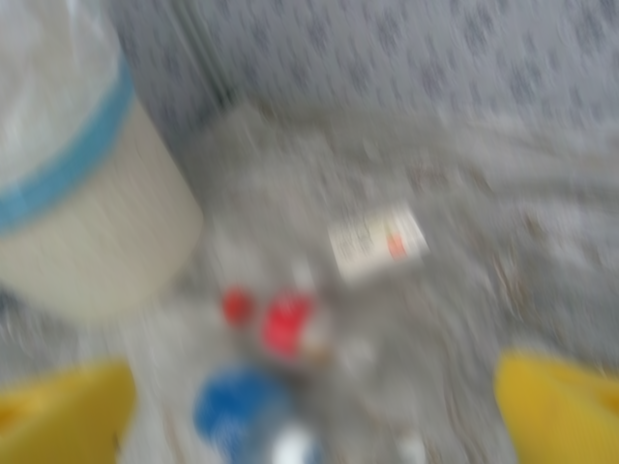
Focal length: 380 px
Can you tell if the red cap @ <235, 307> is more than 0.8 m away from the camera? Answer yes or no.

No

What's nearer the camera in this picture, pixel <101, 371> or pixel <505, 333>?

Pixel <101, 371>

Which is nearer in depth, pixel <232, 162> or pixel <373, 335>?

Pixel <373, 335>

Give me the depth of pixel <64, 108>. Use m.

0.28 m

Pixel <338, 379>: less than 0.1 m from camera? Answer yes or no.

No

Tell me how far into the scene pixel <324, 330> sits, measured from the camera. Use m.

0.29 m

